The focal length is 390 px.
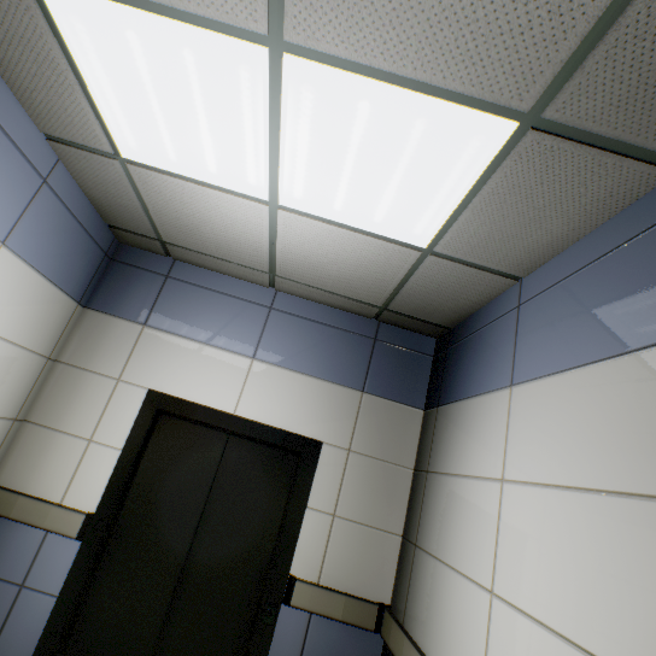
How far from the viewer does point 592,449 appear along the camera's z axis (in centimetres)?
155

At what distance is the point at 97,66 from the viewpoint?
170 cm

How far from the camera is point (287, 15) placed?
1.30 metres

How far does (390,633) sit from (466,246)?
102 inches

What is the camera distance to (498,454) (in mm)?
2145

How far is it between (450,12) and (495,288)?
5.72 ft

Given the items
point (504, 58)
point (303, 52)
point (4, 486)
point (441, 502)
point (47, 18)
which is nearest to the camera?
point (504, 58)

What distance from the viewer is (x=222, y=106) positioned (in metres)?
1.74

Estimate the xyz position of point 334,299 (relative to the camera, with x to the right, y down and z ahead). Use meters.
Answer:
(0.05, -0.26, 3.43)

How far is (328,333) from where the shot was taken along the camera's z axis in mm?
3526

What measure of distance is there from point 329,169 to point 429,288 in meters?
1.25

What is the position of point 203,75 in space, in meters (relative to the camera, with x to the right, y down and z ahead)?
(-0.54, -1.10, 1.61)

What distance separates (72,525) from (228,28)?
324 centimetres

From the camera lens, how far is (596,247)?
1.85 m

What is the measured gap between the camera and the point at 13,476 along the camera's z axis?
2.82 metres

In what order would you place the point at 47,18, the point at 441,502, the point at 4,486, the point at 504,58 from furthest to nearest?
the point at 4,486 → the point at 441,502 → the point at 47,18 → the point at 504,58

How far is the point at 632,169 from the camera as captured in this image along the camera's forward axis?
61.2 inches

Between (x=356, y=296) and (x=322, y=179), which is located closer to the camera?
(x=322, y=179)

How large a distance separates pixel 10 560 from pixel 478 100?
13.0ft

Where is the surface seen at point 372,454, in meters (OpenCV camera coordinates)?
(0.36, 1.04, 3.26)

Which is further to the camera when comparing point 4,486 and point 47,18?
point 4,486

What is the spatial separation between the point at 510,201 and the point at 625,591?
153 centimetres

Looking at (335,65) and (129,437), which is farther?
(129,437)
